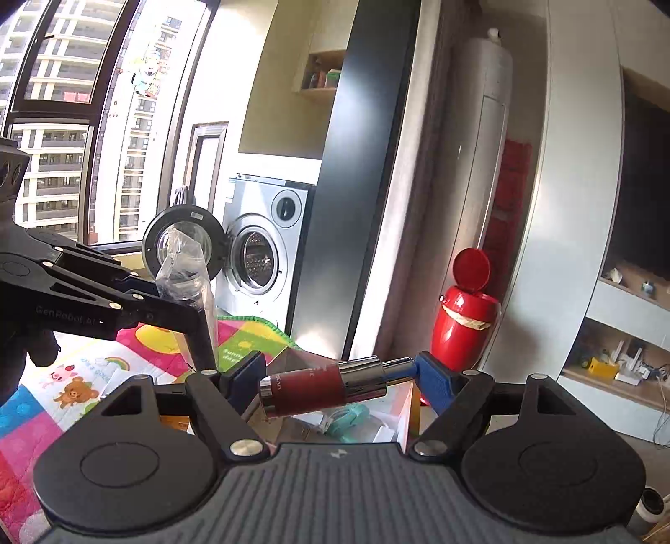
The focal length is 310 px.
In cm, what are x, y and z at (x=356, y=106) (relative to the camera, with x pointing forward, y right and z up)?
(121.3, 7.4, 77.1)

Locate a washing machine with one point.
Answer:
[260,259]

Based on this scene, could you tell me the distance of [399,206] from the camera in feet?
3.929

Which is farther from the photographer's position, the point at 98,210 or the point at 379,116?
the point at 98,210

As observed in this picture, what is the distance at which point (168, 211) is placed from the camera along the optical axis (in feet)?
4.868

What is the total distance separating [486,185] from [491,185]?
3.0cm

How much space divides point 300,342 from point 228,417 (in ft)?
5.064

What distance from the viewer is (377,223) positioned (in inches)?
50.08

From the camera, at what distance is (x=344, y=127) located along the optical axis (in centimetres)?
125.7

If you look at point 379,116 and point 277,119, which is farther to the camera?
point 277,119

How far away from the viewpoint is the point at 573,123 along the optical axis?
107.6 centimetres

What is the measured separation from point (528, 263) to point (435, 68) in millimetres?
1018

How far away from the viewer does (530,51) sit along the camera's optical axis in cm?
123.1

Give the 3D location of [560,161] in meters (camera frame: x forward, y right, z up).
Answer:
(1.162, 1.085, 0.593)

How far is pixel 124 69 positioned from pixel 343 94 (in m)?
1.658

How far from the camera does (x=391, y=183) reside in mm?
1202

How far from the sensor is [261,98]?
162.5 cm

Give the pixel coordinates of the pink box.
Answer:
[404,418]

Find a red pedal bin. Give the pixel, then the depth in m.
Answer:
(465, 326), 1.124 m

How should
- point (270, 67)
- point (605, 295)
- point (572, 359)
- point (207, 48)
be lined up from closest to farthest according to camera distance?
1. point (605, 295)
2. point (572, 359)
3. point (270, 67)
4. point (207, 48)

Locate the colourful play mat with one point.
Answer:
[62, 393]
